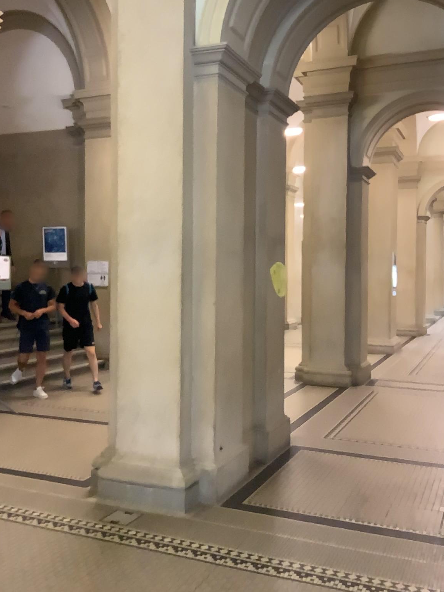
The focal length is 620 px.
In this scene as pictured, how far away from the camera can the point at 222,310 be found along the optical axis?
470 cm

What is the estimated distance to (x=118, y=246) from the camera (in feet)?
15.0

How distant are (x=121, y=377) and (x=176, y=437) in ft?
1.93

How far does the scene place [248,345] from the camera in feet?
16.0

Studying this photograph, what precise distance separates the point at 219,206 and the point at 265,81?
1.06 m

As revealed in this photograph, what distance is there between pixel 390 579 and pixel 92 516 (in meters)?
1.91

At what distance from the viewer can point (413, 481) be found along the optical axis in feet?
15.5

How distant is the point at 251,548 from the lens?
3.67m

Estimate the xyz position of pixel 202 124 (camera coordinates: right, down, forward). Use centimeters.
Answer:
(-14, -124, 447)

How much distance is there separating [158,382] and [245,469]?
105cm

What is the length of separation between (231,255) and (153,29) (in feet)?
5.64

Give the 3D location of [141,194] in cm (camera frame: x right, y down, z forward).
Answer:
(-57, -72, 438)

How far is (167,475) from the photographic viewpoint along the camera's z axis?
4.38 m

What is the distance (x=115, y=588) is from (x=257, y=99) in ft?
11.5

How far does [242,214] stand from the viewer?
4796 millimetres

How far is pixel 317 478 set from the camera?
483cm

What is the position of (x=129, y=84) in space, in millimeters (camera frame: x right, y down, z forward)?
(-665, -1522, 4423)

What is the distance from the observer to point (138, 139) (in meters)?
4.39
